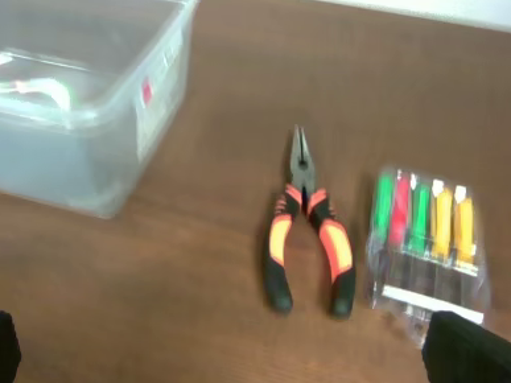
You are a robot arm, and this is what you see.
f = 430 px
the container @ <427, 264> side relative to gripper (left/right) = right
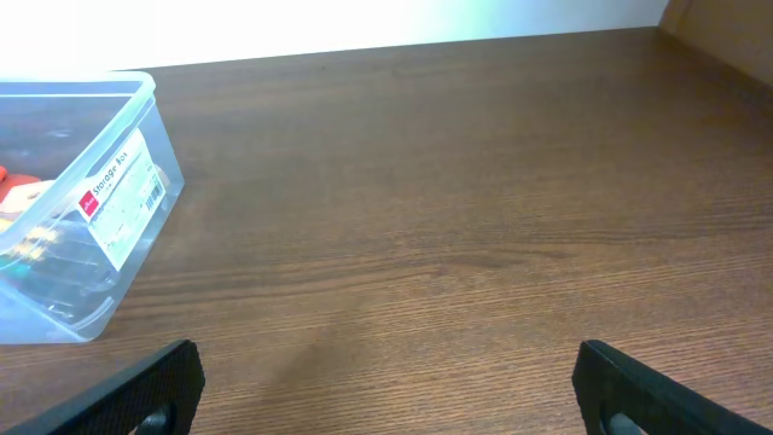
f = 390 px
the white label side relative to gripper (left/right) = left
